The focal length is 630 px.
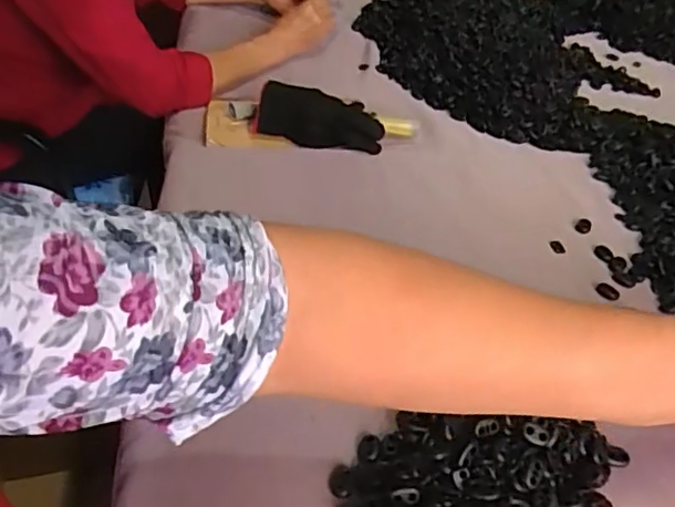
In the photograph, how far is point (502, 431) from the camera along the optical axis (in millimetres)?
447

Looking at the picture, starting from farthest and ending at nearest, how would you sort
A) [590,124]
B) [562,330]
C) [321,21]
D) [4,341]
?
[321,21]
[590,124]
[562,330]
[4,341]

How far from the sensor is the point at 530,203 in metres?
0.728

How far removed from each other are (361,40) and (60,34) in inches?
18.55

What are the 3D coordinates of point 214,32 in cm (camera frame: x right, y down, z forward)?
(-23.0, -41.1, 116.7)

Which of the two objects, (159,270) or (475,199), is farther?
(475,199)

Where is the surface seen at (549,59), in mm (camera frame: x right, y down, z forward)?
(330, -302, 976)

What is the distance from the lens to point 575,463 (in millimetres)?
449

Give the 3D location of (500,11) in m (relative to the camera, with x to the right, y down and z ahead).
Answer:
(0.271, -0.402, 1.042)

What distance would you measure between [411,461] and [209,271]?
245mm

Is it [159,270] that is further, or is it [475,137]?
[475,137]

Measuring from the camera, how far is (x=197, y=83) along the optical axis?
820 mm

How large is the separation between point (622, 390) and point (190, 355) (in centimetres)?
21.8

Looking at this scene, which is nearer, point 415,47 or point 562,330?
point 562,330

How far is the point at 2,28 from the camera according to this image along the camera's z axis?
0.814 meters

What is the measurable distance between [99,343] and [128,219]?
0.057 metres

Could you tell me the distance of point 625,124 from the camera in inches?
32.34

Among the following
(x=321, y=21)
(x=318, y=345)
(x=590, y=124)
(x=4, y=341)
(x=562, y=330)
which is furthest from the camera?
(x=321, y=21)

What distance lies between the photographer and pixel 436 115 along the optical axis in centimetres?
88.5

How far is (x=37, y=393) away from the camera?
0.729 ft

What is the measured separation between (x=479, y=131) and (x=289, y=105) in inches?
10.37

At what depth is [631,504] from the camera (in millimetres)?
450
